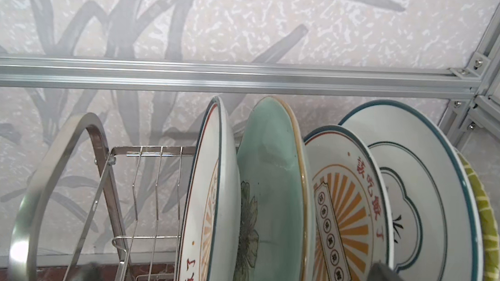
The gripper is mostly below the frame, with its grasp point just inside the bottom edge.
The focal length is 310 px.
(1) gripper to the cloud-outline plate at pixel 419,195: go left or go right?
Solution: Right.
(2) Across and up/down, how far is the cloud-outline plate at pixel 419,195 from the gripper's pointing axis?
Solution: Right 14.1 centimeters, down 7.7 centimeters.
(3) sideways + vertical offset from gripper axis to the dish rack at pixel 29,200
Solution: Left 13.9 centimeters, down 6.1 centimeters.
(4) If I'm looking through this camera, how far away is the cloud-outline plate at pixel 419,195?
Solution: 23.4 centimeters.
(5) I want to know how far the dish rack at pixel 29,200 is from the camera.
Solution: 20.9 centimeters.
